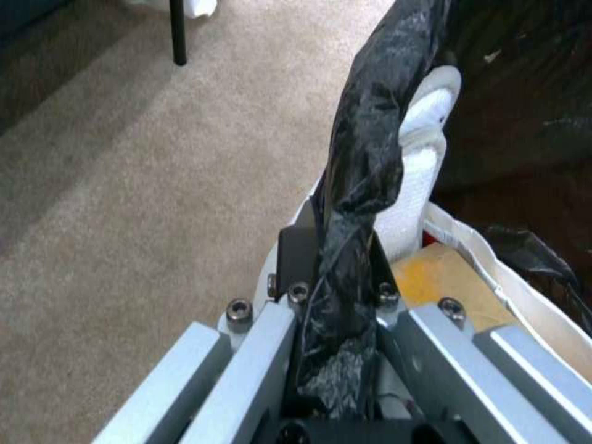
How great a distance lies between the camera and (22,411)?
32.2 centimetres

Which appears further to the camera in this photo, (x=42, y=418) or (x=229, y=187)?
(x=229, y=187)

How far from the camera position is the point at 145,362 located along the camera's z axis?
1.208ft

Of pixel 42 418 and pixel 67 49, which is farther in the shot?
pixel 67 49

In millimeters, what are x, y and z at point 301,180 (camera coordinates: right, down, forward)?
(14, -53, 544)

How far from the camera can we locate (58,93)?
0.50 meters

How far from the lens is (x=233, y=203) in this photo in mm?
492

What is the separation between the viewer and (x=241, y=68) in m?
0.64

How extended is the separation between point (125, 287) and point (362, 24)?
0.75m

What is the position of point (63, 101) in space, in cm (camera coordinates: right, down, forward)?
(-38.0, -14.7, 49.9)

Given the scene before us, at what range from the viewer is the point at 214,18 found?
0.69 metres

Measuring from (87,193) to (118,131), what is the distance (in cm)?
9.9

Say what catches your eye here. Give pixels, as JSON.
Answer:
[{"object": "crinkly black bag", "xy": [364, 161]}]

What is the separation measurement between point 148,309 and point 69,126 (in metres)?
0.28

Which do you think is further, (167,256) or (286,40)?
(286,40)

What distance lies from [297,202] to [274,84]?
0.23 meters

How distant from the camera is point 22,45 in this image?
527mm

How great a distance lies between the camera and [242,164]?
1.737ft
